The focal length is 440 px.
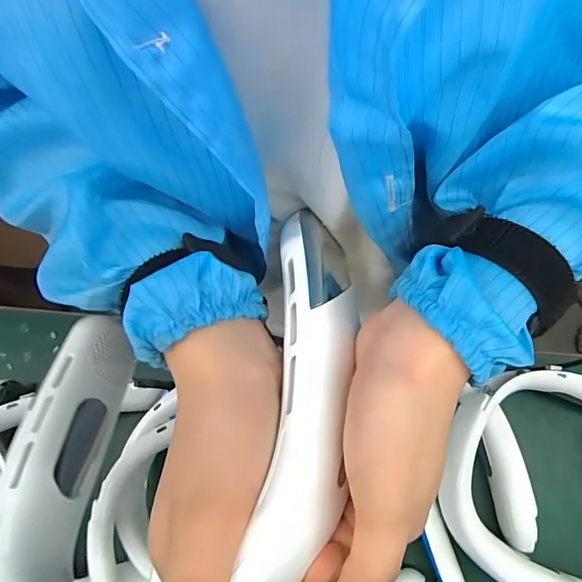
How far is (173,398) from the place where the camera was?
0.47 m

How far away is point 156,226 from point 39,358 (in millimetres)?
403

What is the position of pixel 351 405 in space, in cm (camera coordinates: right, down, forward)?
(2.3, 4.3, 16.4)

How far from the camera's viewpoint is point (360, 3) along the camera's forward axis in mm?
98

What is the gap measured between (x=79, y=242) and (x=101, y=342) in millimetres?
117

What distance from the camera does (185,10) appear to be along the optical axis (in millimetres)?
133

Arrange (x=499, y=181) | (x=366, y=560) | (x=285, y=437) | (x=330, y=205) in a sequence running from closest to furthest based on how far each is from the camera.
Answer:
(x=366, y=560), (x=285, y=437), (x=499, y=181), (x=330, y=205)

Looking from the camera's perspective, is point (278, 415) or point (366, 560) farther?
point (278, 415)

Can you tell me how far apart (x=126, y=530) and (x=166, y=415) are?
0.341 feet

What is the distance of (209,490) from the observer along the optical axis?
158mm

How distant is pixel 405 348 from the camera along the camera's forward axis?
159mm

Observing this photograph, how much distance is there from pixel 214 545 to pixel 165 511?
3.0 cm

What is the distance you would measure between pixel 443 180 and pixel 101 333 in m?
0.24

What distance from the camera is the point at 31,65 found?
160 millimetres

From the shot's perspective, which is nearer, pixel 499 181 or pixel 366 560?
pixel 366 560

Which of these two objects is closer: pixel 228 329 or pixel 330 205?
pixel 228 329

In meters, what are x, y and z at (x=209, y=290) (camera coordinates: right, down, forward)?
(-0.035, 0.000, 0.198)

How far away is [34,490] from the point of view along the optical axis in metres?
0.24

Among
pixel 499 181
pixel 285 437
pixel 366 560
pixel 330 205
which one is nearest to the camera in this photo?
pixel 366 560

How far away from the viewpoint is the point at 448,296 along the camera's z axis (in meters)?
0.16

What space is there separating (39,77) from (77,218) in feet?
0.21

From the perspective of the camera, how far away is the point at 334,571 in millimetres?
167

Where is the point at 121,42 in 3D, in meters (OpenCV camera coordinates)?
(-0.048, -0.071, 0.133)
